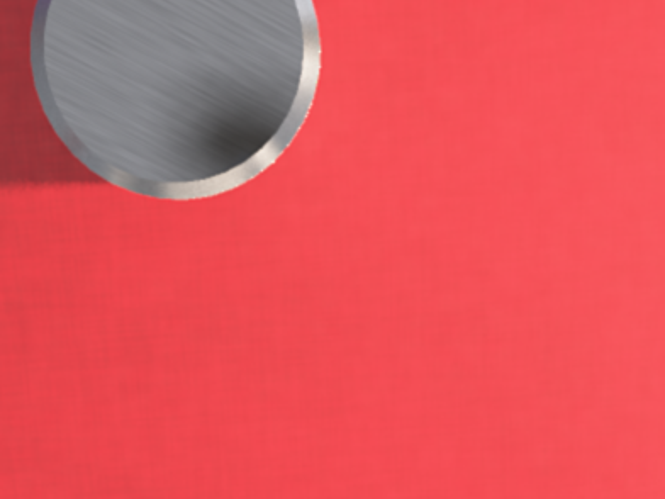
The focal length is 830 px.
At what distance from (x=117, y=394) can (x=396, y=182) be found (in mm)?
135

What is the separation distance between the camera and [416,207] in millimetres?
320

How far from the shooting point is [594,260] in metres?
0.329

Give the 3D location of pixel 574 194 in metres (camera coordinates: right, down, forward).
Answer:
(0.090, -0.020, 0.325)

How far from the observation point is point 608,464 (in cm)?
34.0

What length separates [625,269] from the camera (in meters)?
0.331

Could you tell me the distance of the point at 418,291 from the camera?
0.324 meters

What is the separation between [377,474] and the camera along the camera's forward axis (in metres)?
0.331

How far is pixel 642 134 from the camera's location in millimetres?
325

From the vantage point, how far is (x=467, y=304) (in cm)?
32.7

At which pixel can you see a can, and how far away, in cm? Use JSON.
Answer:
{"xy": [175, 48], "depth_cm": 18.6}

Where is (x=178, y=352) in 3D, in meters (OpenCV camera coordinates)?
(-0.059, 0.040, 0.317)
